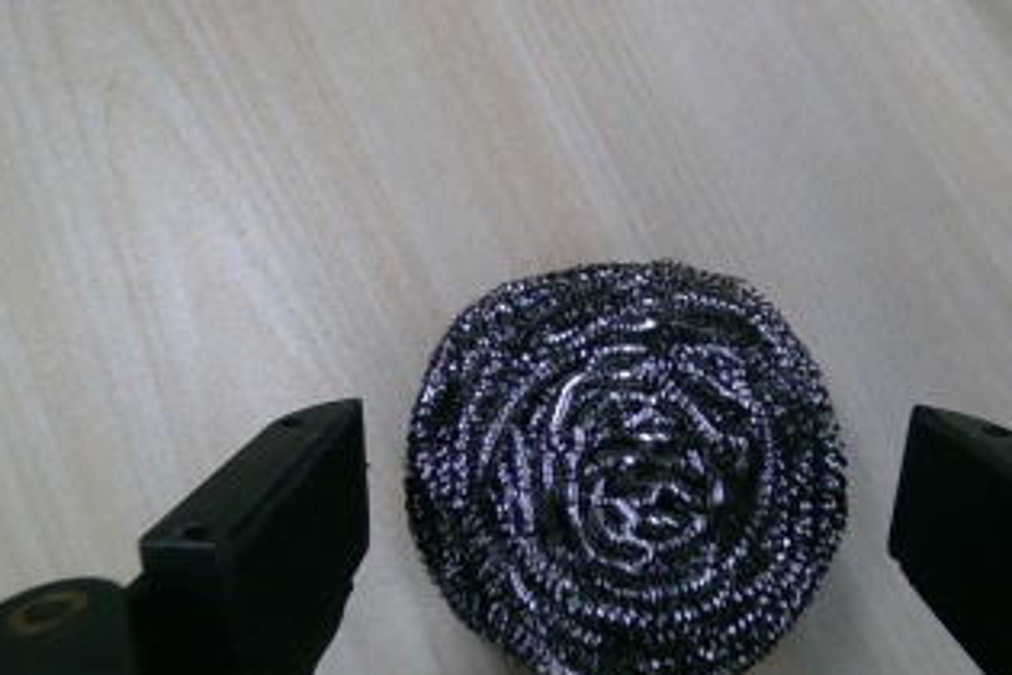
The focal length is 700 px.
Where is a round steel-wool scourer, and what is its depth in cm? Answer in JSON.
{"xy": [624, 461], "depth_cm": 8.6}
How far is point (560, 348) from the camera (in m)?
0.088
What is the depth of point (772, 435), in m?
0.088
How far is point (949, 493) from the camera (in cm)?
8.0
